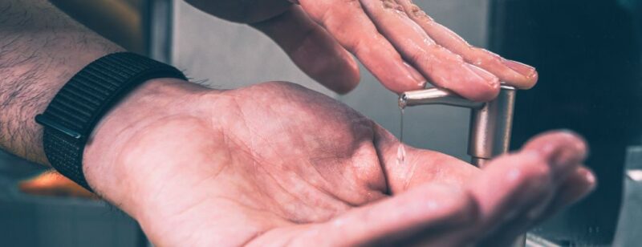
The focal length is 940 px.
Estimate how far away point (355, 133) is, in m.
0.465
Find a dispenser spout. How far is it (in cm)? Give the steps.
Position in the image: (436, 99)
Opposite edges: (400, 96), (483, 103)
Size in pixels = sqrt((483 - 400)^2 + (103 - 96)^2) = 83 px
Real size: about 3.6 cm
Depth = focal length * real size / size in pixels = 940 * 3.6 / 83 = 40.8 cm
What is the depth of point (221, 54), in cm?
67.3
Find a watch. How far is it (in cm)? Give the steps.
Position in the image: (91, 105)
Opposite edges: (46, 156), (140, 55)
Size in pixels = sqrt((140 - 46)^2 + (156 - 55)^2) = 138 px
Real size: about 7.0 cm
Depth = focal length * real size / size in pixels = 940 * 7.0 / 138 = 47.7 cm
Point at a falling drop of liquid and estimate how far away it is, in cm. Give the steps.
Position in the image: (401, 141)
Opposite edges: (400, 164), (401, 106)
Size in pixels = sqrt((401 - 400)^2 + (164 - 106)^2) = 58 px
Real size: about 2.9 cm
Depth = focal length * real size / size in pixels = 940 * 2.9 / 58 = 47.0 cm
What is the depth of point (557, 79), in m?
0.523
